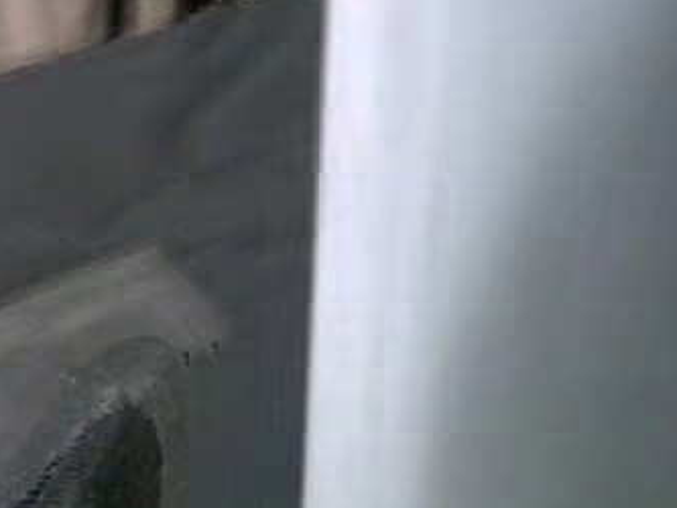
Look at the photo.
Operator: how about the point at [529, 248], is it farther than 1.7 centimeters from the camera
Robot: Yes.
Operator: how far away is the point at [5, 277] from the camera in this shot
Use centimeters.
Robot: 30.1 centimeters.
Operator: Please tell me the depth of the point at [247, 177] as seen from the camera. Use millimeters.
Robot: 366 millimeters.
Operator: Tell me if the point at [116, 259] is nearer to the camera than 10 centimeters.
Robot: No.
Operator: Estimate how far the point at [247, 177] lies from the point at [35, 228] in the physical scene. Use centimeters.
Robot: 9.3 centimeters.
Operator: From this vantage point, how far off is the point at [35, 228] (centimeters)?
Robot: 32.7 centimeters.
